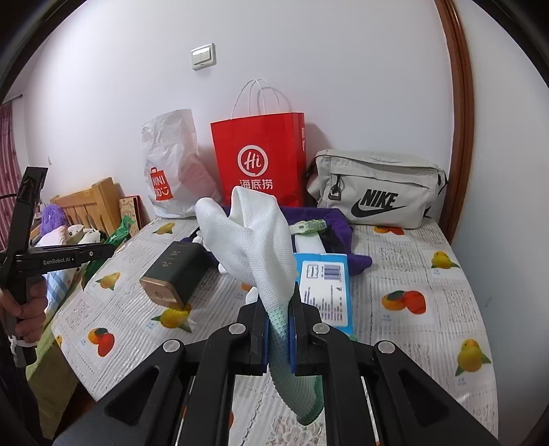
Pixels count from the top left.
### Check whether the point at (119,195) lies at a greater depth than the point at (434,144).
Yes.

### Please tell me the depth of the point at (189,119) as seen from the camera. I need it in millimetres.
486mm.

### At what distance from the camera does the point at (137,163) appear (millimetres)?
758mm.

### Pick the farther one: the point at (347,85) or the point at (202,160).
The point at (202,160).

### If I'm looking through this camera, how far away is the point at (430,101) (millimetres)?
412mm.

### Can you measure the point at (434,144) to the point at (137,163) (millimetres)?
1153mm.

